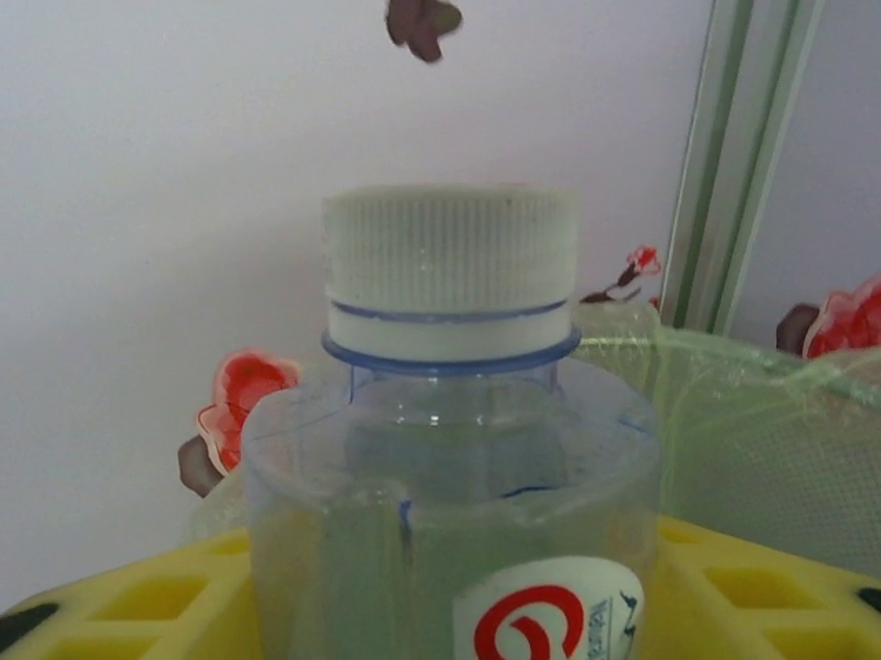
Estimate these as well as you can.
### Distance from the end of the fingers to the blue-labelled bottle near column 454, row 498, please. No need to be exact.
~4 cm.

